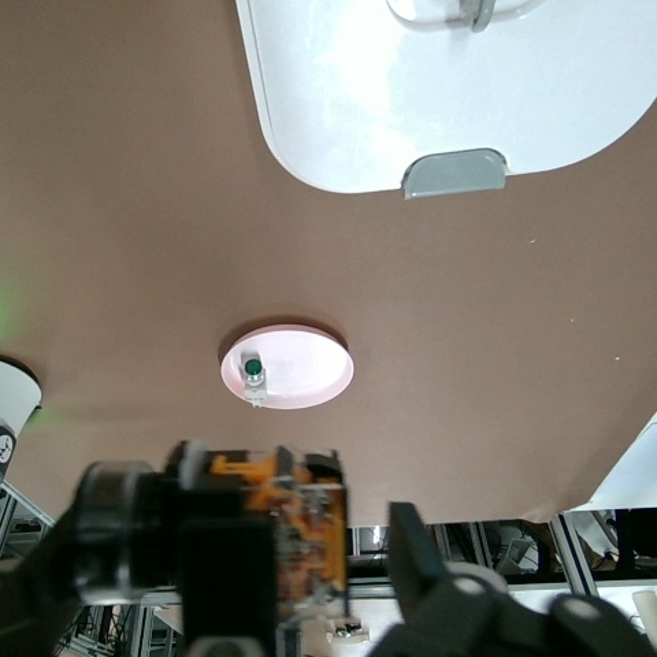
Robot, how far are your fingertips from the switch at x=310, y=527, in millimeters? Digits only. 38
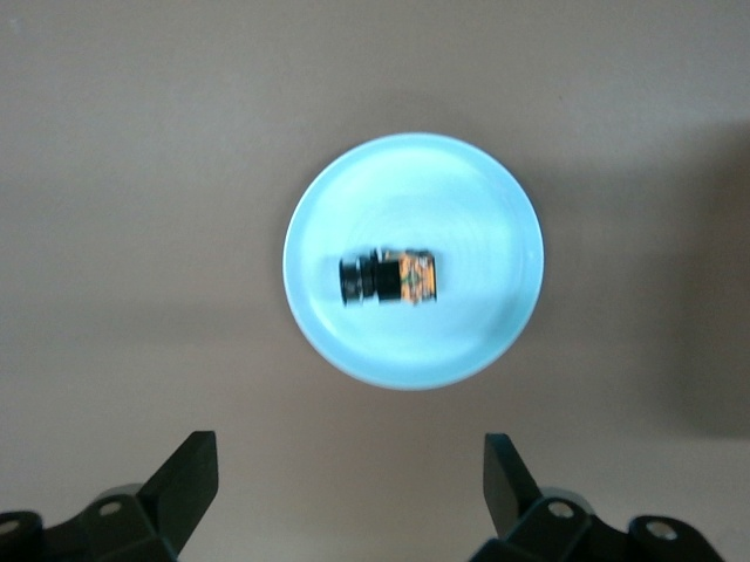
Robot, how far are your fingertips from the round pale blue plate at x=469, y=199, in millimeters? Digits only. 217
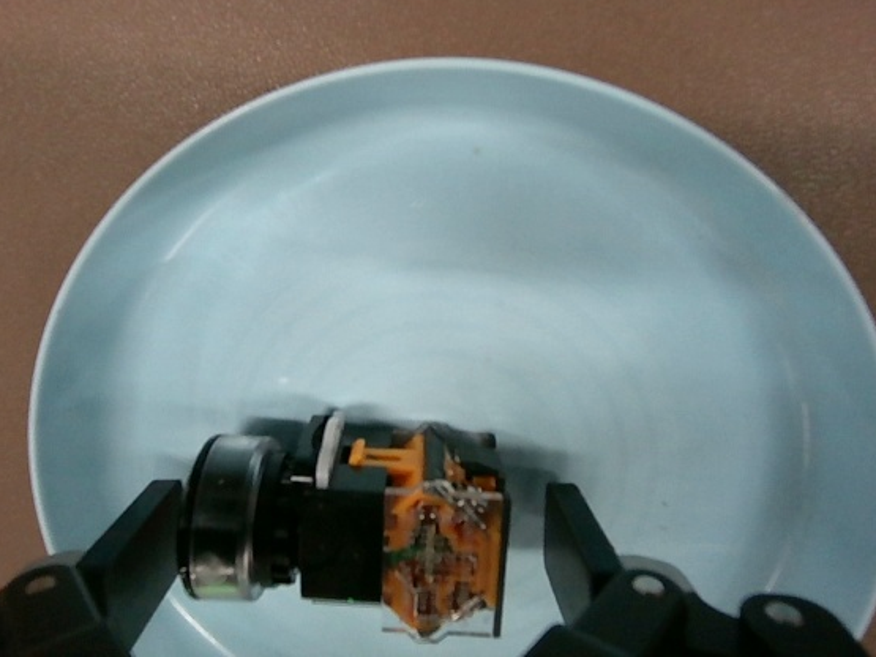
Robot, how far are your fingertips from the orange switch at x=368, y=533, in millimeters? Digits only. 45
